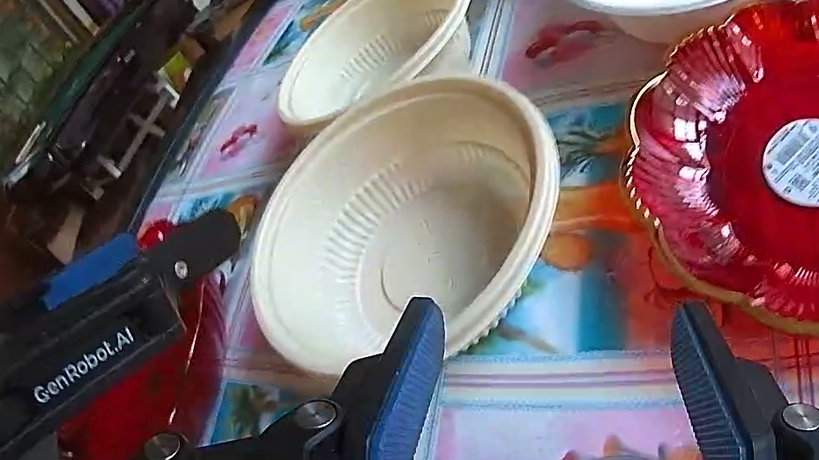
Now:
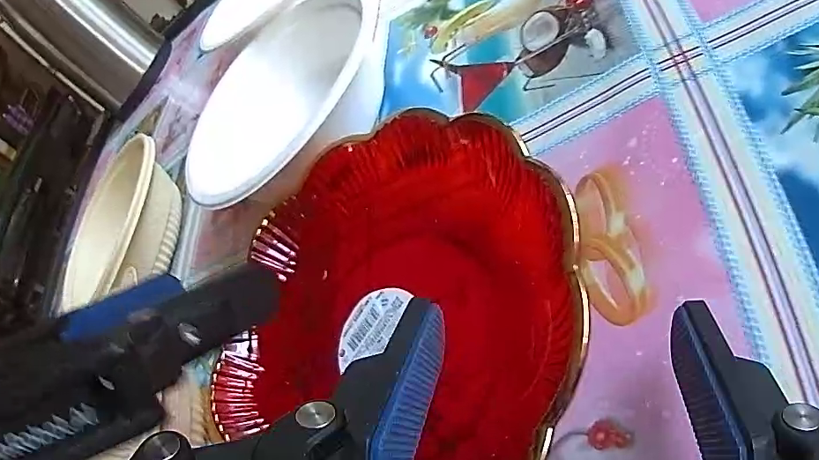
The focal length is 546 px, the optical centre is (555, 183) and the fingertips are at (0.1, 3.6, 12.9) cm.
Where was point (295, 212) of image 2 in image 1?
[740, 38]
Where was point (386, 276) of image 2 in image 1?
[810, 110]
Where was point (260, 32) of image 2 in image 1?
out of view
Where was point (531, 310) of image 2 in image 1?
out of view
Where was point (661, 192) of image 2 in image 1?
out of view
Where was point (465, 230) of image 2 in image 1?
out of view
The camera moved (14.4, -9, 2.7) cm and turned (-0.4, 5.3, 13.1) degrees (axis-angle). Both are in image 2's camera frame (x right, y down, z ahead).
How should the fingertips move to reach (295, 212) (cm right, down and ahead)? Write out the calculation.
In image 1: (740, 38)
Lens distortion: too large to triangulate
Depth by eye: about 20.5 cm
Right of the camera: about -10.6 cm
Down from the camera: about 1.2 cm
Offset = (right, down, depth) - fingertips = (-10.6, 1.2, 20.5) - (0.1, 3.6, 12.9) = (-10.7, -2.4, 7.6) cm
If I closed now, would that point be between the fingertips? no
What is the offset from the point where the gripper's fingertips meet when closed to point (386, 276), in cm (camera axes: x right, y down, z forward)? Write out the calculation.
In image 1: (810, 110)
Lens distortion: too large to triangulate
Depth by eye: about 19.9 cm
Right of the camera: about -6.5 cm
Down from the camera: about 3.5 cm
Offset = (right, down, depth) - fingertips = (-6.5, 3.5, 19.9) - (0.1, 3.6, 12.9) = (-6.6, -0.1, 7.0) cm
If I closed now, would that point be between the fingertips? no
